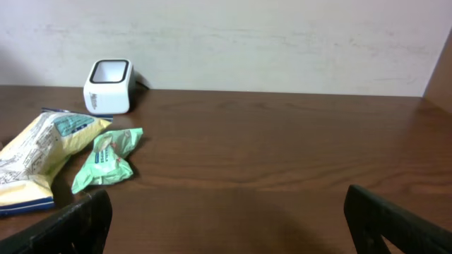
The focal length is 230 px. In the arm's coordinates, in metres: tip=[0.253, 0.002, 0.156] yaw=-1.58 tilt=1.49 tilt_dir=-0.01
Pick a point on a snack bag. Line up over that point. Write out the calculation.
Snack bag: pixel (106, 169)
Going straight down, the gripper lands: below the picture
Offset right in the picture ≈ -0.156 m
Offset up in the picture ≈ 0.169 m
Picture right, in the arm's axes = (cos(yaw), sin(yaw)) = (cos(-1.58), sin(-1.58)) = (-0.009, -1.000)
Picture up, in the arm's axes = (-sin(yaw), cos(yaw)) = (1.000, -0.009)
Move = offset right × picture right + offset up × picture up = -0.156 × (-0.009, -1.000) + 0.169 × (1.000, -0.009) = (0.170, 0.154) m
New position = tip + move = (0.253, 0.002) + (0.170, 0.154) = (0.423, 0.156) m
Distance to move = √(0.170² + 0.154²) = 0.229 m
Lined up already (within 0.02 m)? 0.229 ≥ 0.02, so no
